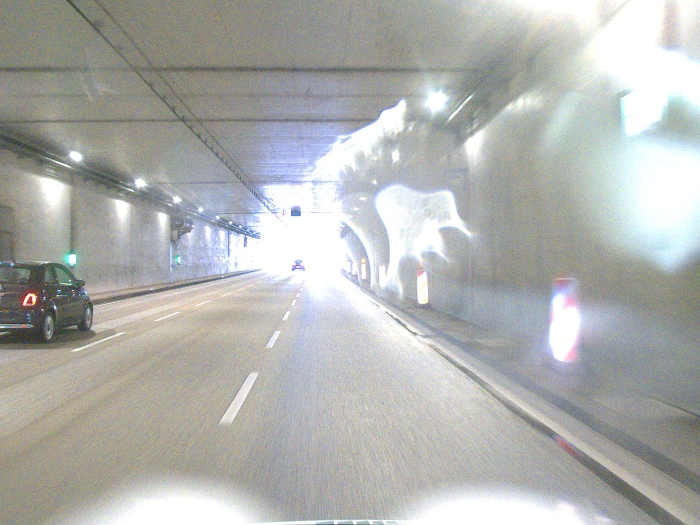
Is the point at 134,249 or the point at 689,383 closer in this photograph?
the point at 689,383

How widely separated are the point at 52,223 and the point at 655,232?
20743 millimetres

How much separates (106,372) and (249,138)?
13.0 meters

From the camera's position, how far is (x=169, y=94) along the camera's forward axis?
51.5 feet

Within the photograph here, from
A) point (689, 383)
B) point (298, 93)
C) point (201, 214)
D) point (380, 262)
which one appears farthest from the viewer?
point (201, 214)

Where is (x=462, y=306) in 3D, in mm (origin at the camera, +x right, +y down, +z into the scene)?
(2796, 1033, 17691)

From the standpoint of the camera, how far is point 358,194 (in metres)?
40.7

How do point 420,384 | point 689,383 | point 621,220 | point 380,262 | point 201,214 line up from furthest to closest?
point 201,214, point 380,262, point 420,384, point 621,220, point 689,383

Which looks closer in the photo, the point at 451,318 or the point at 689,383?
the point at 689,383

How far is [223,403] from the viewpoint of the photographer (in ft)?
25.8

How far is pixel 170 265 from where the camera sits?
4240cm

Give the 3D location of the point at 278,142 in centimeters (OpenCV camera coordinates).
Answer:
(-231, -366, 2253)

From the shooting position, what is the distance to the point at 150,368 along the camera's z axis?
10.2 m

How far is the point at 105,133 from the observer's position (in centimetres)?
2031

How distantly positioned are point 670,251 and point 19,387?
7695 millimetres

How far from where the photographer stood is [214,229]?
6073 cm

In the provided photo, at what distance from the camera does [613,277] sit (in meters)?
8.73

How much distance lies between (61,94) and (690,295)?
44.2ft

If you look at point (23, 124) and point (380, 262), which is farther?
point (380, 262)

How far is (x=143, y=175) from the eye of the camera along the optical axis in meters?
30.2

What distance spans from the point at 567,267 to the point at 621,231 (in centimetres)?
188

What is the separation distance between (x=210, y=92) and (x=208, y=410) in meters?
9.78

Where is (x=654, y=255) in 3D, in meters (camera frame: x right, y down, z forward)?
(3.27, -0.07, 7.64)
